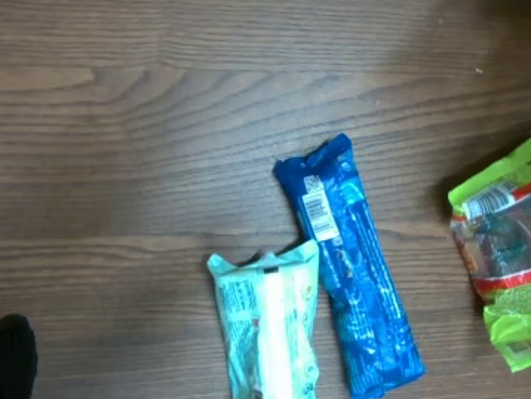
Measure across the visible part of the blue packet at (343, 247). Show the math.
Actual size: about 18.6 cm
Edges: (311, 153), (391, 388)
Size in the image = sqrt((391 - 311)^2 + (388 - 153)^2) = 248 px
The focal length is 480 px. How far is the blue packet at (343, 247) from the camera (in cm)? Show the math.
Distance from the camera = focal length * actual size / size in the image = 480 * 18.6 / 248 = 36.0 cm
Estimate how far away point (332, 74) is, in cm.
38.6
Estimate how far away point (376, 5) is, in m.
0.40
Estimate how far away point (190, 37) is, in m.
0.37
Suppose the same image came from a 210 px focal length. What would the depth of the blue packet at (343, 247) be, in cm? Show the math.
Distance from the camera = focal length * actual size / size in the image = 210 * 18.6 / 248 = 15.8 cm
